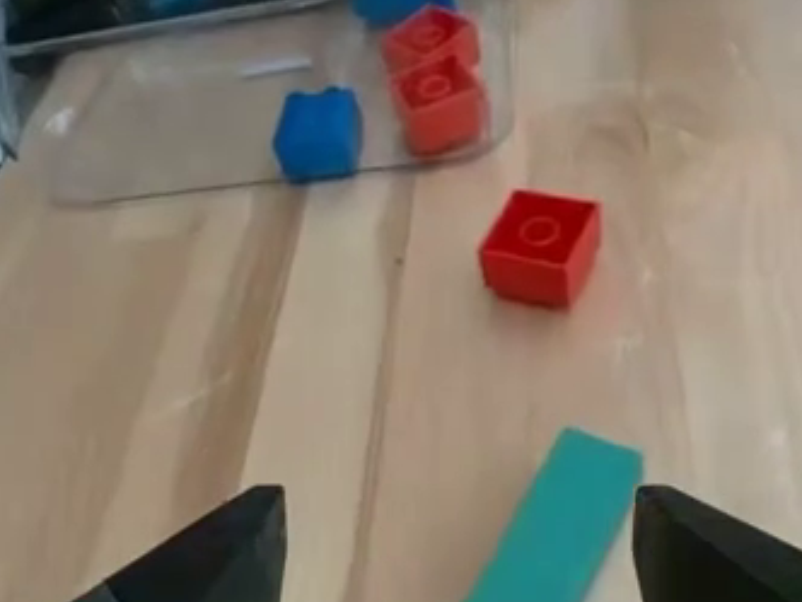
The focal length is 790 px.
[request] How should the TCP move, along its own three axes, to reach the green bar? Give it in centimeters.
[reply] The fingertips need to go 3.2 cm to the right, 5.8 cm down and 7.9 cm forward.
